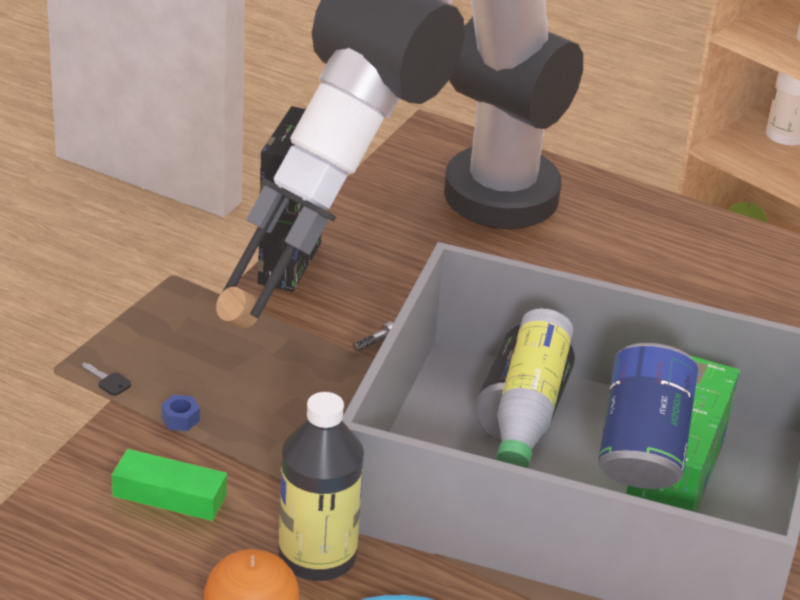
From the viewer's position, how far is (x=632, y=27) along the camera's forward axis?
14.140 ft

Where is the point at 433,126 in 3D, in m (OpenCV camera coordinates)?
(0.041, -0.210, 2.238)

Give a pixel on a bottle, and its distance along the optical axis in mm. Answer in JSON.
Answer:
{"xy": [532, 383], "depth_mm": 1675}

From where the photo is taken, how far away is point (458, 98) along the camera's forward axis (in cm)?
400.0

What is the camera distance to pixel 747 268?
2042 millimetres

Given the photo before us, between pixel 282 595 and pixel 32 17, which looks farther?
pixel 32 17

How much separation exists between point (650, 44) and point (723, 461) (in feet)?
8.52

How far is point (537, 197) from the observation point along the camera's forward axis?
2.06m

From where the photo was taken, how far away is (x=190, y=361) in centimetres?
184.7

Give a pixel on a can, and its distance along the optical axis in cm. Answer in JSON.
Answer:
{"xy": [648, 416], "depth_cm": 157.8}

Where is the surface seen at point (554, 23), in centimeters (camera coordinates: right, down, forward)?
(36.0, -64.4, 430.1)

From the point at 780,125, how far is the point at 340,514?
1439 mm

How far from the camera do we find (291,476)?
61.40 inches

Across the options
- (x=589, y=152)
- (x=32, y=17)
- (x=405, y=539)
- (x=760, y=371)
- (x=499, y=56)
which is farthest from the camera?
(x=32, y=17)

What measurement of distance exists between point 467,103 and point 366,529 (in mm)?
2413

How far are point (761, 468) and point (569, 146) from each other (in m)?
2.16

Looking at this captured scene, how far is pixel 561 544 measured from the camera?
160.0 cm

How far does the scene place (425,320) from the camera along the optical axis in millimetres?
1821

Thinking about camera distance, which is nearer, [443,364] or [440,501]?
[440,501]
